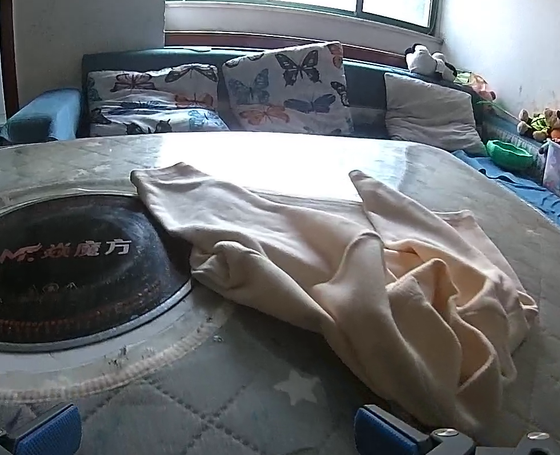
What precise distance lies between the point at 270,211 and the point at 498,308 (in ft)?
0.69

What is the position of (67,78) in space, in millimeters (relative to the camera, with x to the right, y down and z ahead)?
(-1010, -790, 1841)

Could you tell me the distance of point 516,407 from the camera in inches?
8.46

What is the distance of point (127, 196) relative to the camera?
409mm

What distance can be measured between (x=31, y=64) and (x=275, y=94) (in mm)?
1215

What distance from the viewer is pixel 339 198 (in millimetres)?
455

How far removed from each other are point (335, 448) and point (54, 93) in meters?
1.91

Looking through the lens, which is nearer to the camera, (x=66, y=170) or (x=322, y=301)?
(x=322, y=301)

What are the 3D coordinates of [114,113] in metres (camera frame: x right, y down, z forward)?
(-0.671, -0.502, 1.653)

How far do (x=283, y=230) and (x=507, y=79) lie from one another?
8.761 feet

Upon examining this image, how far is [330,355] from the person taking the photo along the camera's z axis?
238mm

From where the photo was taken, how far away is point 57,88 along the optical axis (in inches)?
68.55

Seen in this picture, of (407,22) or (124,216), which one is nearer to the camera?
(124,216)

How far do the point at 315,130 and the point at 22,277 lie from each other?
1.85 m

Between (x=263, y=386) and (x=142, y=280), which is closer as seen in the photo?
(x=263, y=386)

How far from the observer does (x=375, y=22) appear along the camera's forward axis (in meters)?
2.75

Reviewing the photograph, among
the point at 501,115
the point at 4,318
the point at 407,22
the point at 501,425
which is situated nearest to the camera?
the point at 501,425

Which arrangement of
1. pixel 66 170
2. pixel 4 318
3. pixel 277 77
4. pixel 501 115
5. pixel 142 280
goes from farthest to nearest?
pixel 501 115
pixel 277 77
pixel 66 170
pixel 142 280
pixel 4 318

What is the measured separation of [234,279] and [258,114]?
178.4 cm

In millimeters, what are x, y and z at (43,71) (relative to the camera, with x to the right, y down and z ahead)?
(-1125, -836, 1785)

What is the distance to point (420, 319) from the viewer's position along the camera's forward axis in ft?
0.66

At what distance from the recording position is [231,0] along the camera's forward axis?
2.54 metres

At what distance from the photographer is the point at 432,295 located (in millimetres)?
239
